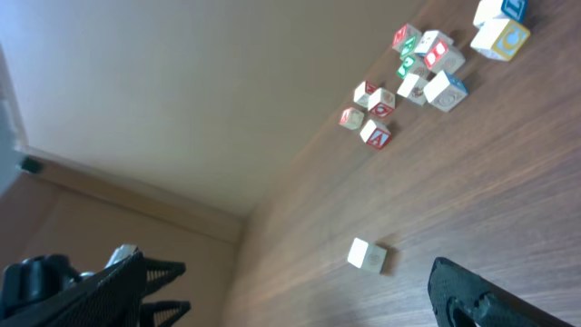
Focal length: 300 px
Input: If the wrist camera were remounted upside down, on which side of the gripper would the green-faced cube near (412,66) show up in its photos, right or left?
(1) right (2) left
Output: (2)
Input: Coming at the pale red-edged cube near (376,135) from the side opposite the gripper: is that from the left or right in the image?
(1) left (2) right
Output: (2)
Input: Treating the image as a 2D array with row 0 at the bottom, is the green-faced cube near (412,66) in a higher-numbered row than the pale red-edged cube near (376,135)?
(1) no (2) yes
Output: (2)
Input: If you kept only the pixel columns with index below width / 2, would the green-faced cube near (412,66) still be visible?
(1) no (2) yes
Output: (1)
Input: If this photo were rotated 180 degrees, which would then sit nearer the top edge, the green-faced cube near (412,66) or the pale red-edged cube near (376,135)?
(1) the green-faced cube (2) the pale red-edged cube
Output: (2)
